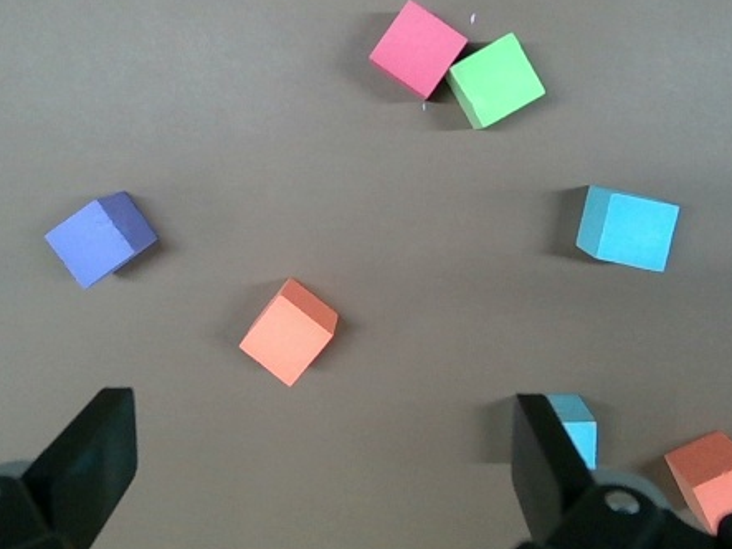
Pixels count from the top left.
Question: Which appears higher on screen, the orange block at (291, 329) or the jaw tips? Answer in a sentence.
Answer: The orange block at (291, 329) is higher in the image.

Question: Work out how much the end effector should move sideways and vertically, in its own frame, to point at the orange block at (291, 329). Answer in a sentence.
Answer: To center the orange block at (291, 329) on the tool axis, the gripper moves 0.055 metres to the left and 0.101 metres down.

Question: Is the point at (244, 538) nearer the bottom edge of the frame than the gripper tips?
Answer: Yes.

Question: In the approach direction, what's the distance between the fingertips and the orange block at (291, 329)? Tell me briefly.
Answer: The orange block at (291, 329): 0.394 metres.

